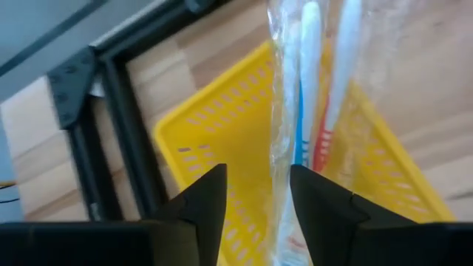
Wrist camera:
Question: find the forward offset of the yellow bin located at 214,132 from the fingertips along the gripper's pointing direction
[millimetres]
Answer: That'd be 74 millimetres.

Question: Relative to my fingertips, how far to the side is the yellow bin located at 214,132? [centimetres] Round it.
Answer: 3 centimetres to the left or so.

